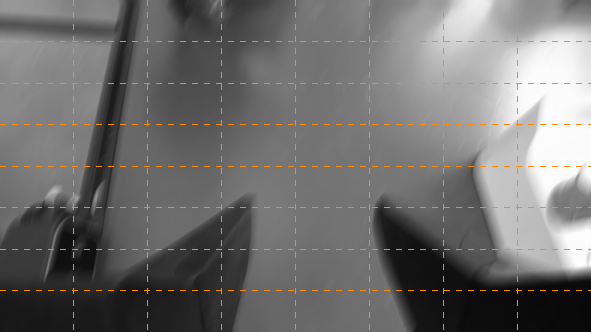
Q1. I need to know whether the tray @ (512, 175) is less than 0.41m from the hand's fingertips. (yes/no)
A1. Yes.

